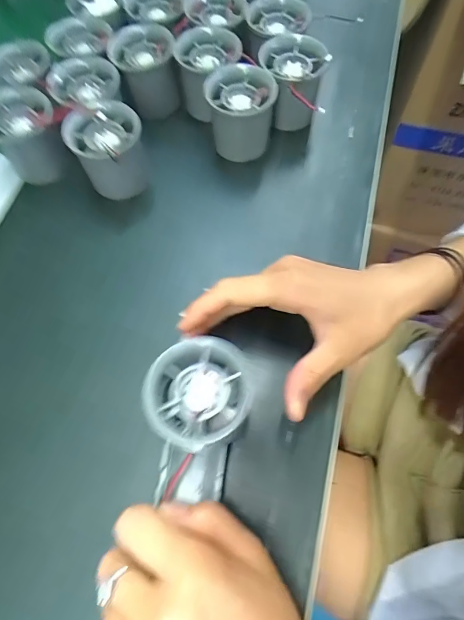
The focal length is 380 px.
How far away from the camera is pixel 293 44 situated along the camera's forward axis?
316mm

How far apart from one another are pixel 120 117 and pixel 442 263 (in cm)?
26.1

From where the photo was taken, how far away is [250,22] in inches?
12.98

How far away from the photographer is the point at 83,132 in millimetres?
287

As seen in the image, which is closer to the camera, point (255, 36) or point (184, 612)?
point (184, 612)

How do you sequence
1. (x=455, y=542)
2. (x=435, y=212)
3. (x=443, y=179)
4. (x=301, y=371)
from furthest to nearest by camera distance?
(x=435, y=212) > (x=443, y=179) > (x=455, y=542) > (x=301, y=371)

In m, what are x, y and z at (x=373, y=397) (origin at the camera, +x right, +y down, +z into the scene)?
(0.158, 0.097, 0.420)

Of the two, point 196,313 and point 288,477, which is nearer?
point 196,313

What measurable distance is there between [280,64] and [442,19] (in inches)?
7.13

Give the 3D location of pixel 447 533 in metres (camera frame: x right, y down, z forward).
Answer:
(0.175, 0.182, 0.306)

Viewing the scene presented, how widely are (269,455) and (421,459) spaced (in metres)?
0.20

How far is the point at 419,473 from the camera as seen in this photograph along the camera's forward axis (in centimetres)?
36.3

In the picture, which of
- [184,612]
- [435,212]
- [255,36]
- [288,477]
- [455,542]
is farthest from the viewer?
[435,212]

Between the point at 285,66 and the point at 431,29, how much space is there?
178 millimetres

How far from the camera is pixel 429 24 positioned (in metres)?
0.36

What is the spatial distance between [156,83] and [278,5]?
0.13 m

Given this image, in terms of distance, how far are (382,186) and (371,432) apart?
38.2 cm

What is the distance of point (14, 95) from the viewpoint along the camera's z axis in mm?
295

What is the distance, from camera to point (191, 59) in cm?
31.8

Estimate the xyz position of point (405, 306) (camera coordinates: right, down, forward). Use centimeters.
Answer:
(10.5, -0.2, 22.7)

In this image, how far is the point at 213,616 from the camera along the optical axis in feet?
0.48

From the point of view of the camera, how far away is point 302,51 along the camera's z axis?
12.53 inches

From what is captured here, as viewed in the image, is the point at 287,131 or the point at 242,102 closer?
the point at 242,102
